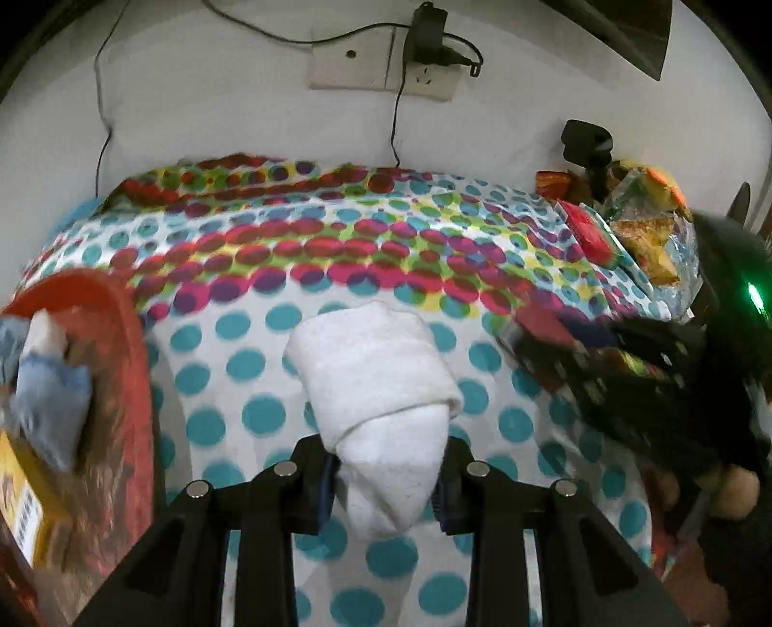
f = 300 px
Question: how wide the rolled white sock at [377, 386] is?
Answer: 44 millimetres.

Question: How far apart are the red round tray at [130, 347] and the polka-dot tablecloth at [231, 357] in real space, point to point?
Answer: 64 millimetres.

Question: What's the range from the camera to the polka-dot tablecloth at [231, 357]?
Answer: 161 millimetres.

